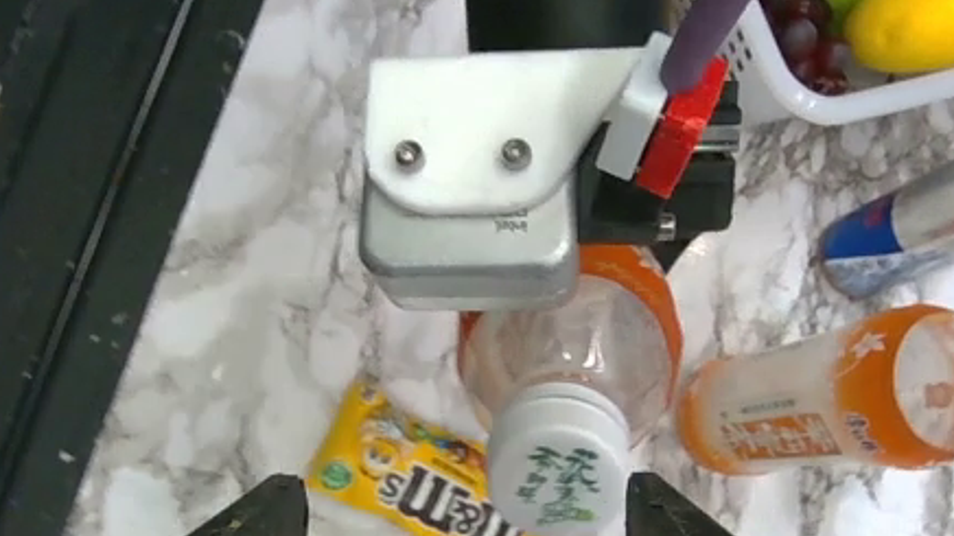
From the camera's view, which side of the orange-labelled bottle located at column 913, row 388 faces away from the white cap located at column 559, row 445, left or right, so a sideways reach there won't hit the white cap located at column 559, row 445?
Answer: right
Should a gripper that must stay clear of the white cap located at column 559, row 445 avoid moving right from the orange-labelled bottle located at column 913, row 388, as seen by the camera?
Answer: no
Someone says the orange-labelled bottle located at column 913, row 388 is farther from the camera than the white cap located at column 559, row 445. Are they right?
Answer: yes
